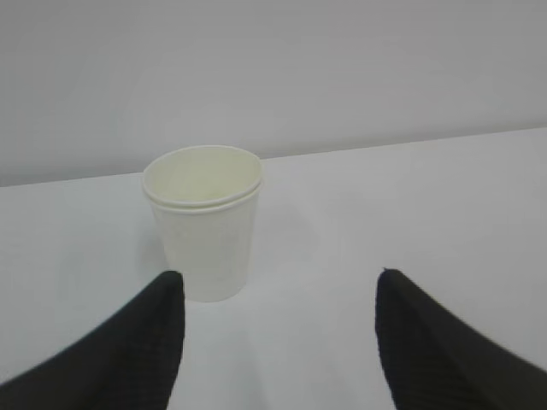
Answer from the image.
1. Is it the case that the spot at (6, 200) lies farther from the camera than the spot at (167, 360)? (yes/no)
Yes
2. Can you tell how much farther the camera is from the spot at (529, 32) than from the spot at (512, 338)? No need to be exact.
0.21 m
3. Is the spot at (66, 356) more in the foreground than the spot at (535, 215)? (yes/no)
Yes
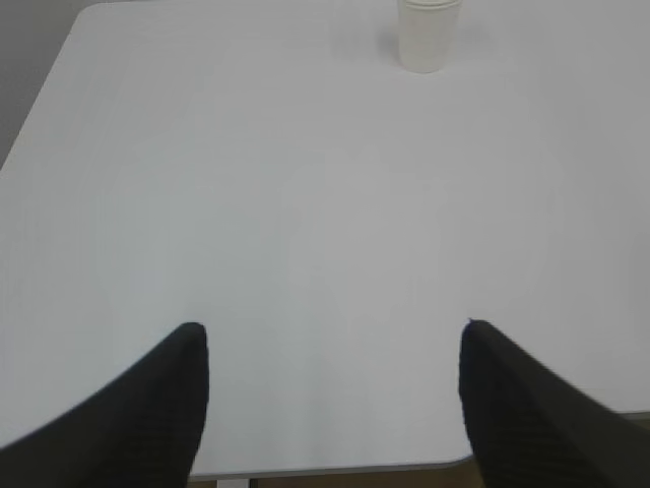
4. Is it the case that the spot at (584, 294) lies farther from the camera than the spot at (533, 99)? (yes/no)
No
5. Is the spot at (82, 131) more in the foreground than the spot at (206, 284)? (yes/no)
No
